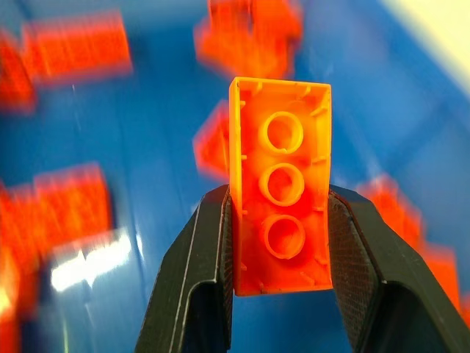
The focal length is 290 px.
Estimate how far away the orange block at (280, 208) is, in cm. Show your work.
Physical size ≈ 6.3 cm
Opposite edges: (280, 81), (280, 292)
Apparent size = 292 - 81 = 211 px
Depth = focal length · physical size / apparent size = 290 · 6.3 / 211 = 8.7 cm
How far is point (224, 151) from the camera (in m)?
0.158
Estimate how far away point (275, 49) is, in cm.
20.4
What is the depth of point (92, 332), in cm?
12.3
